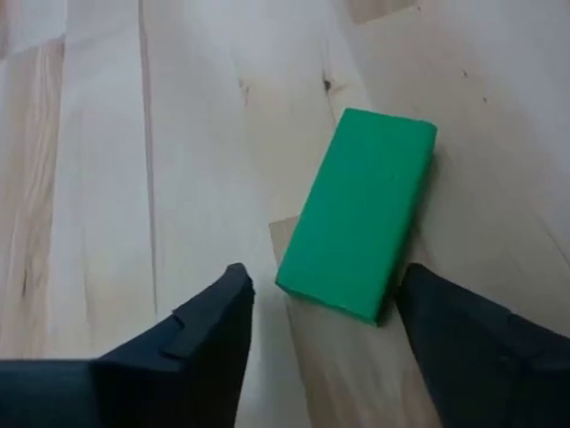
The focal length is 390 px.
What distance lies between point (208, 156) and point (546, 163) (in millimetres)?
108

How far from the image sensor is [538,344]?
61mm

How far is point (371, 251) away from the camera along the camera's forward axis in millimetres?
98

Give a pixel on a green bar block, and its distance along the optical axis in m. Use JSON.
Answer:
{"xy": [359, 214], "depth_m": 0.102}

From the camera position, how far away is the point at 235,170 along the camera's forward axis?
134mm

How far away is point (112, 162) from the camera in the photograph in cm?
15.0

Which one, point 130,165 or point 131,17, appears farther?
point 131,17

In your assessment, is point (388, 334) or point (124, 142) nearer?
point (388, 334)

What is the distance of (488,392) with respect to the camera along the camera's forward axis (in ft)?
0.215

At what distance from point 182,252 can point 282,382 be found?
0.170 feet

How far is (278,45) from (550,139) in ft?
0.333

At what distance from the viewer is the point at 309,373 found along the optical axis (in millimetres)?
102

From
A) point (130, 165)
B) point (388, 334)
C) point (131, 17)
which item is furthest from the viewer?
point (131, 17)

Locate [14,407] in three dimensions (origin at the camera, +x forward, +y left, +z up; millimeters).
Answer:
(37, 26, -18)

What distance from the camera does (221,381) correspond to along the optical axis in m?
0.073

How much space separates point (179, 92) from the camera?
0.156m

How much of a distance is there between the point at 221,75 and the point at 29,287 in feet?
0.347

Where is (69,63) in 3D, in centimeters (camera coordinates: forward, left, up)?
(18.2, 10.1, 7.1)
